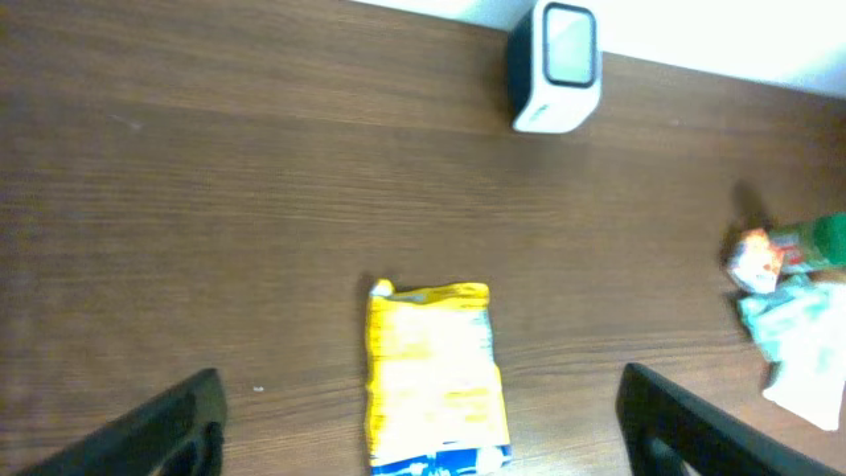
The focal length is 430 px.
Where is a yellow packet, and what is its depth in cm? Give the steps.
Pixel: (436, 429)
Opposite edges: (370, 376), (499, 376)
Apparent span = 499 - 370 = 129 px
Real span ~ 12.0 cm
Depth = focal length * real span / apparent span = 430 * 12.0 / 129 = 40.0 cm
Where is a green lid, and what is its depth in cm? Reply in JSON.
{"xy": [826, 224], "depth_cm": 54.1}
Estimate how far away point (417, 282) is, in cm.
41.3
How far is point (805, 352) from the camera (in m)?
0.554
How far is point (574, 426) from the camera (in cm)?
43.3
